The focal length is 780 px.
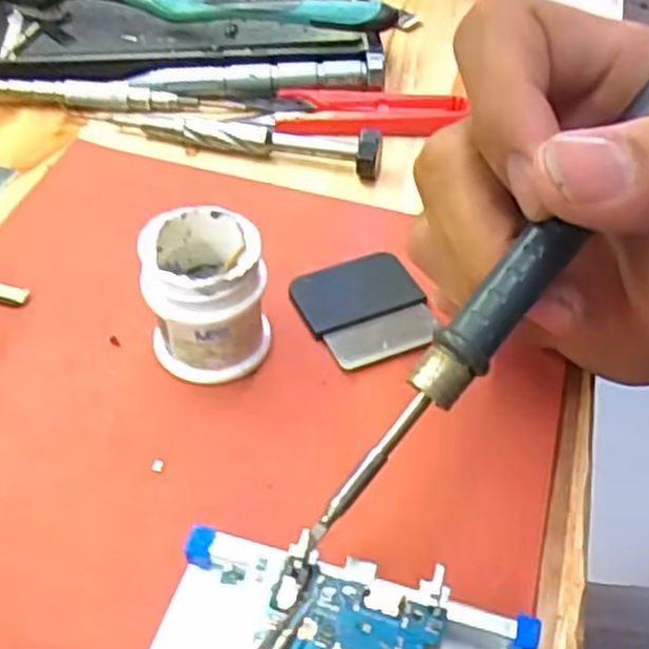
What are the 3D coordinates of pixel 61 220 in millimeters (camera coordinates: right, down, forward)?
(-92, -36, 278)

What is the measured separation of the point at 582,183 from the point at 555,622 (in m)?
0.109

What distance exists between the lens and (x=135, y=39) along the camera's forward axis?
36.6cm

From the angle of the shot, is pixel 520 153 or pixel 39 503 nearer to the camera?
pixel 520 153

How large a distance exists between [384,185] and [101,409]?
0.141 m

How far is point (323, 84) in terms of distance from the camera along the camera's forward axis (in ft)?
1.105

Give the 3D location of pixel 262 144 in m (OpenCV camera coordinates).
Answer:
(-0.024, -0.070, 0.310)

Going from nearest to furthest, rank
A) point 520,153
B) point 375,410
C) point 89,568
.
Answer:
point 520,153 < point 89,568 < point 375,410

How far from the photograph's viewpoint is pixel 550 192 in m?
0.150

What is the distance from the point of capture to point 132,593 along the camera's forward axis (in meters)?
0.182

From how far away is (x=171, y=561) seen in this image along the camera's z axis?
0.612 feet

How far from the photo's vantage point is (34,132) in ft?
1.063

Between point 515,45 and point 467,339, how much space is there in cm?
6.2

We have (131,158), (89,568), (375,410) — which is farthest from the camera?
(131,158)

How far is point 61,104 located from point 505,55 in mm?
225

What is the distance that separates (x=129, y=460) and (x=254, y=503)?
0.037 metres

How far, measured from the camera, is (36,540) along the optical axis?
0.194m

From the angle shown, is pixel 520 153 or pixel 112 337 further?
pixel 112 337

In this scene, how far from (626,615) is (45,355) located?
0.831ft

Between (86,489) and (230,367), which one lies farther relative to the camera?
(230,367)

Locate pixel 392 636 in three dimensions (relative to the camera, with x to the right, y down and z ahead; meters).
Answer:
(0.014, 0.066, 0.162)

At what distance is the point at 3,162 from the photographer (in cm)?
31.2

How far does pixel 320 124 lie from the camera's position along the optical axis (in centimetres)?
32.5
